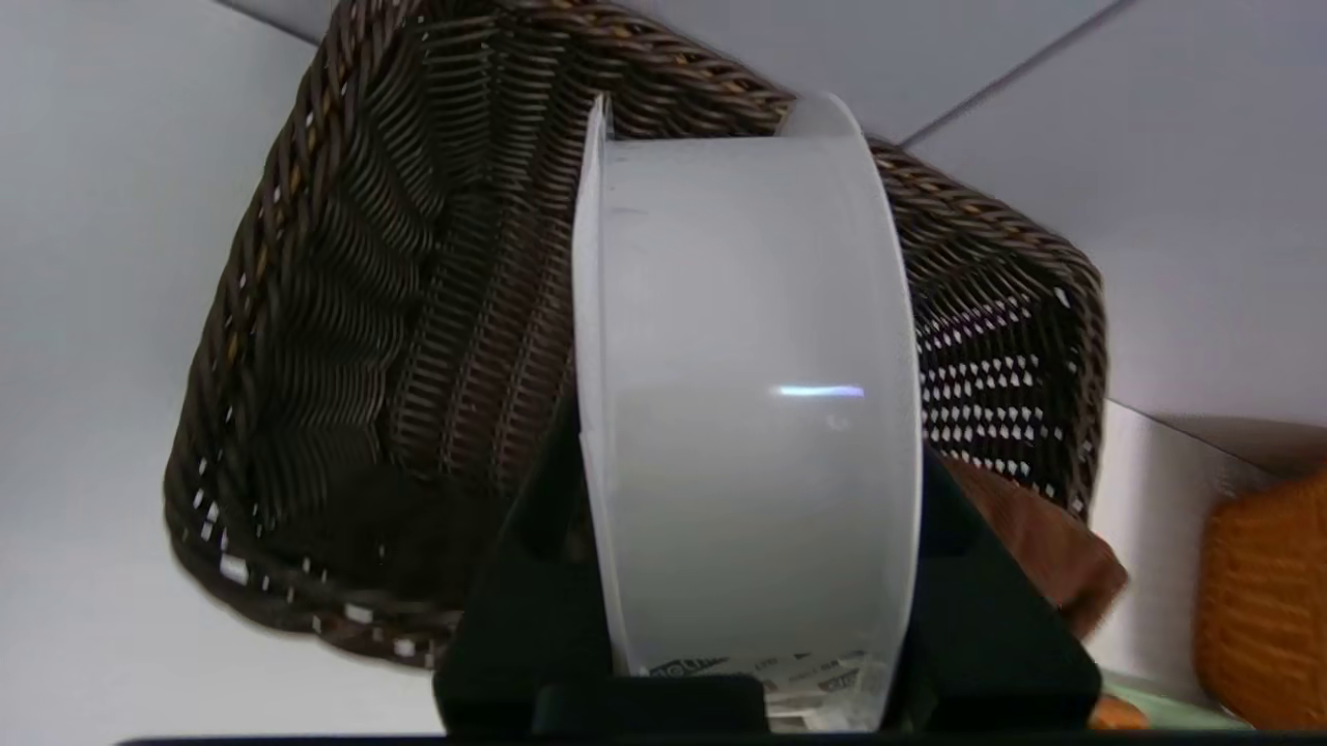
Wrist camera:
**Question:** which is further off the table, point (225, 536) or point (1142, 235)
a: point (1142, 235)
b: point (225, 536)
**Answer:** a: point (1142, 235)

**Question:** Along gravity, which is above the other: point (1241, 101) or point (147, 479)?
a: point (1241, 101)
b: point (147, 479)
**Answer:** a: point (1241, 101)

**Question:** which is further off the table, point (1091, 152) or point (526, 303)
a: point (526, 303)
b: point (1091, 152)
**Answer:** b: point (1091, 152)

